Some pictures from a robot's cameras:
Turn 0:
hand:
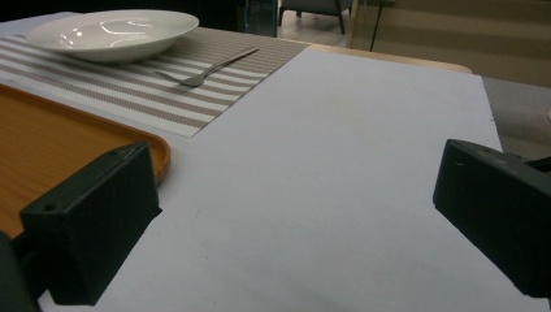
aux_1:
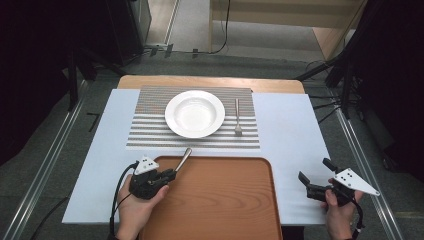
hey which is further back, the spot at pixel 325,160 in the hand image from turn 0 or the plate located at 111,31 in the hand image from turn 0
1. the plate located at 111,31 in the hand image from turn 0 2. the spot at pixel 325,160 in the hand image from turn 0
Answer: 1
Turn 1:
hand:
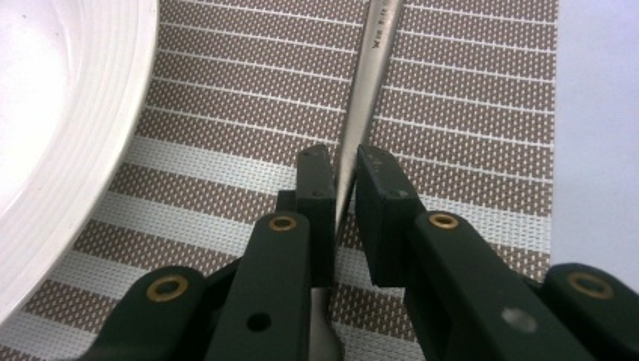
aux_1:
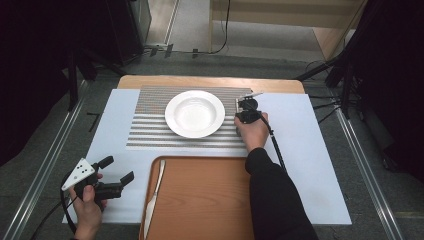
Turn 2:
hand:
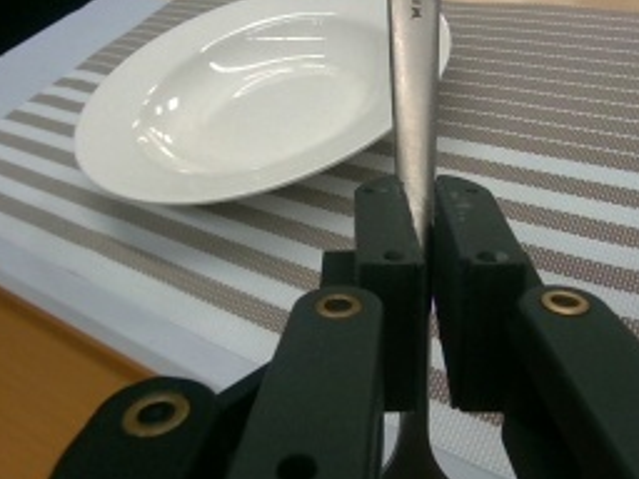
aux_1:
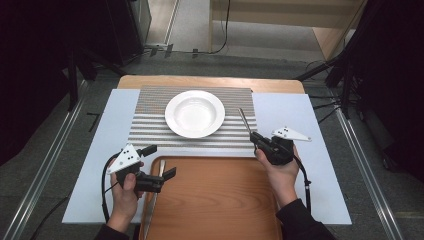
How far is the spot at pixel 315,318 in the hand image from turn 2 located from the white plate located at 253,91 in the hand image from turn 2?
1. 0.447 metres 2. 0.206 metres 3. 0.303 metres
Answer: 3
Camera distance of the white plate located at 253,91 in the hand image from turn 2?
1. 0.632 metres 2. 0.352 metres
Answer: 2
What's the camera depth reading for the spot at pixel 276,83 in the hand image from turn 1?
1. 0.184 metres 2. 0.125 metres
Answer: 2
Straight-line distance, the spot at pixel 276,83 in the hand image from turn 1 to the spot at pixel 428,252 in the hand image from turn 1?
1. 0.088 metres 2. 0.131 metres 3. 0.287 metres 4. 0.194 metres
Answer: 1
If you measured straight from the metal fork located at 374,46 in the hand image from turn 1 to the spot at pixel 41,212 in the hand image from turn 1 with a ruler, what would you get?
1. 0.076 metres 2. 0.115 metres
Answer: 2
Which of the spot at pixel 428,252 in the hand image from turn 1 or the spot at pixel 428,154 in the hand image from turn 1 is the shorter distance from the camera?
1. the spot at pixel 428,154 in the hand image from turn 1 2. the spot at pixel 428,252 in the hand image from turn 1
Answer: 2
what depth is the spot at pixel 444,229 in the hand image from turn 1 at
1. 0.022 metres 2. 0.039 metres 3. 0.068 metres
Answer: 3
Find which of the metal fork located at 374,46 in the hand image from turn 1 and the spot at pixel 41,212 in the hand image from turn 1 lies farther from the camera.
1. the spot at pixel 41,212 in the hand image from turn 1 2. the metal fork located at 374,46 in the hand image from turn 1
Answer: 2
